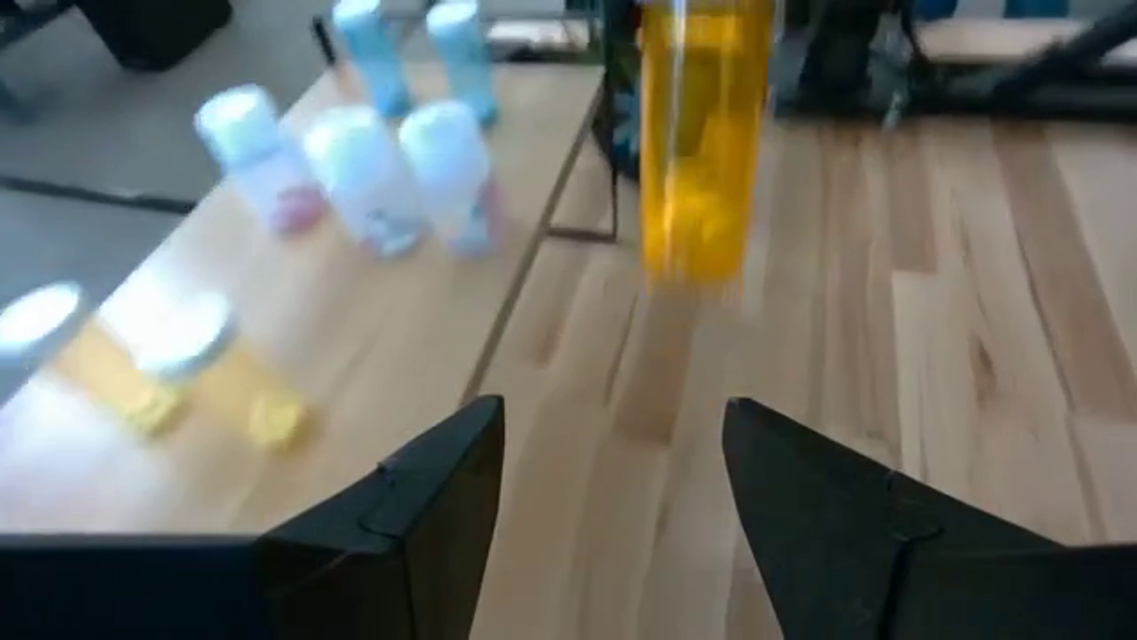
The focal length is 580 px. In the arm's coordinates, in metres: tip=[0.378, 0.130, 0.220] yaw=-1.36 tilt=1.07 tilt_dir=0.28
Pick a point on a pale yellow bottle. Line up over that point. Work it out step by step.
Pale yellow bottle: at (57, 336)
Spot straight below the gripper: below the image
Error right in the image ≈ -0.187 m
Error up in the image ≈ 0.064 m
Image right, in the arm's axes = (cos(yaw), sin(yaw)) = (cos(-1.36), sin(-1.36)) = (0.209, -0.978)
Image up, in the arm's axes = (-sin(yaw), cos(yaw)) = (0.978, 0.209)
Move = error right * image right + error up * image up = -0.187 * (0.209, -0.978) + 0.064 * (0.978, 0.209) = (0.024, 0.196) m
Goal = tip + move = (0.378, 0.130) + (0.024, 0.196) = (0.402, 0.326) m
Distance to move = sqrt(0.024^2 + 0.196^2) = 0.197 m
Lined up before moving (within 0.02 m)? 0.197 >= 0.02, so no
